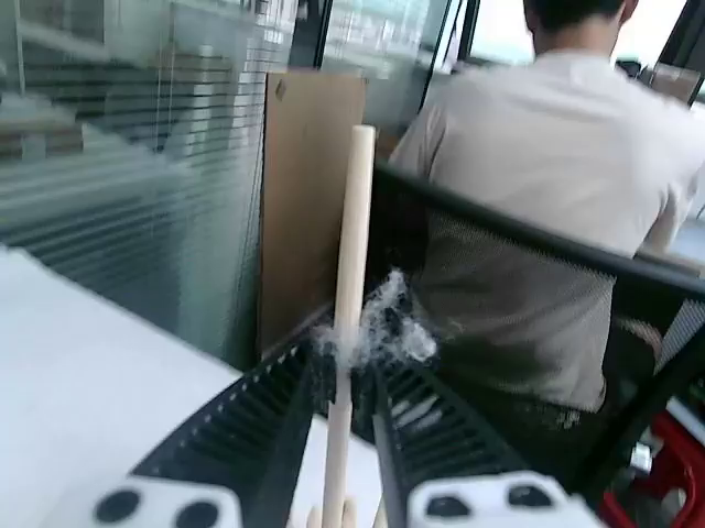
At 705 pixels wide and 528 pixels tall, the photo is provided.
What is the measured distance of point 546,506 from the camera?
7.7cm

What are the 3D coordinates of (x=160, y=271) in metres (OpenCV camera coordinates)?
(-0.450, 0.015, 1.104)

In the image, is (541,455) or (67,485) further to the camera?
(541,455)

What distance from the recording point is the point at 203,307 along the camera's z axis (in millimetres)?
1261

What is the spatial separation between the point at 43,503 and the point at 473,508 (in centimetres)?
44.7

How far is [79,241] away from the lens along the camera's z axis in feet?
3.000

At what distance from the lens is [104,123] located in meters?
0.887

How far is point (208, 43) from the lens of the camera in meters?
1.019

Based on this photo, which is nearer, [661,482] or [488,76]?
[488,76]

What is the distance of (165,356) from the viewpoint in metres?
0.586

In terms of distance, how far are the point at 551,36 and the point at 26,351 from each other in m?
0.841

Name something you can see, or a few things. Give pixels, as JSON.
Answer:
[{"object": "black mesh chair", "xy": [517, 297]}]

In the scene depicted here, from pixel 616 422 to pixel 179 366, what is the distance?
621mm

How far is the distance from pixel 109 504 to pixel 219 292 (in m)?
1.266

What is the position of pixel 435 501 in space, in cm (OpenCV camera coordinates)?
(1.1, 3.7, 7.8)

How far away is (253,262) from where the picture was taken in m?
1.373

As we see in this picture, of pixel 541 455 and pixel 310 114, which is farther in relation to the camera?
pixel 310 114

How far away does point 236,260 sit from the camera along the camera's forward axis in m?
1.310
